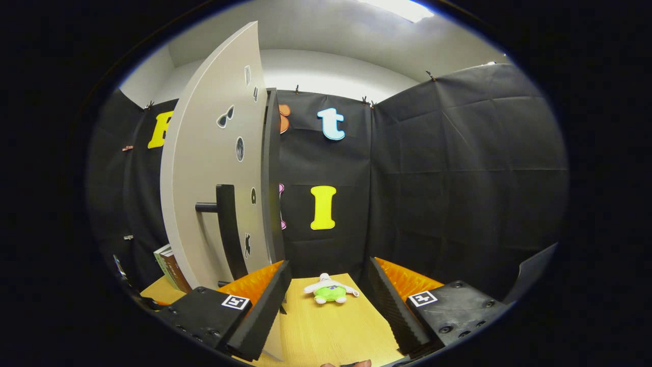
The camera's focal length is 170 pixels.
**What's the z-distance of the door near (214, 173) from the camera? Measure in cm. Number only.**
15.2

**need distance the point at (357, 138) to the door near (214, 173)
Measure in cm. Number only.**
119.4

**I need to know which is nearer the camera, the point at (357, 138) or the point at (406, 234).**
point at (406, 234)

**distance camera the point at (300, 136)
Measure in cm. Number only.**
105.7

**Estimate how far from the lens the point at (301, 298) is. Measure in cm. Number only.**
61.5

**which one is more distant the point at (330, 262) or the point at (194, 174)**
point at (330, 262)

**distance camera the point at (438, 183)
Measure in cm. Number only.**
70.1

